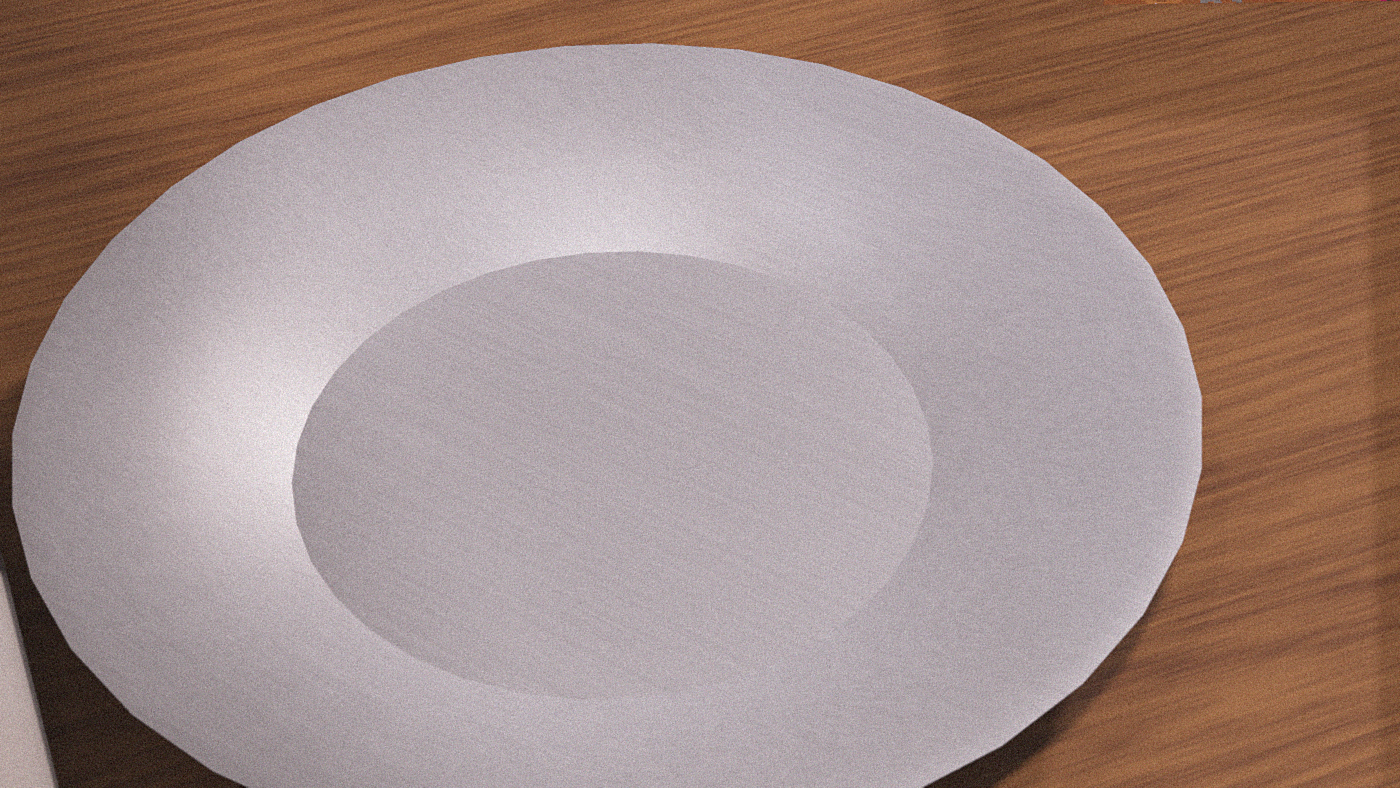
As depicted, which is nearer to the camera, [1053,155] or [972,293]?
[972,293]

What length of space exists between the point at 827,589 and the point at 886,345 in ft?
0.148

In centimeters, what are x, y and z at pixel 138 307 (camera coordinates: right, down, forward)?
(-7.4, -1.1, 31.9)

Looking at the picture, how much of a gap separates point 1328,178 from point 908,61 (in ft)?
0.222

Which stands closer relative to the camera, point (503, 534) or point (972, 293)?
point (503, 534)

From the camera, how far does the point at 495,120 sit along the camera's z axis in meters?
0.350

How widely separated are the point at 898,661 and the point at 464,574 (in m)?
0.056

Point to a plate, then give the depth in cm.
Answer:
[608, 435], 31.6 cm

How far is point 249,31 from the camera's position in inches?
15.45

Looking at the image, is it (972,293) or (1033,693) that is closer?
(1033,693)

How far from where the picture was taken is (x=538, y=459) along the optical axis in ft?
1.025

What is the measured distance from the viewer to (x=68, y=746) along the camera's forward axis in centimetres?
28.4

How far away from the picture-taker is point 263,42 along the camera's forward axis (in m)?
0.390

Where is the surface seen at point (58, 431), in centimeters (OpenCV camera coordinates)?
(-7.9, 0.5, 30.0)

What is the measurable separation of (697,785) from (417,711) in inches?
1.38

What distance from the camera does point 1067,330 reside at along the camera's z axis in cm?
31.5

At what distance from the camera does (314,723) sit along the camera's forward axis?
0.269 m

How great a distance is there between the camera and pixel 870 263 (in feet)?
1.097
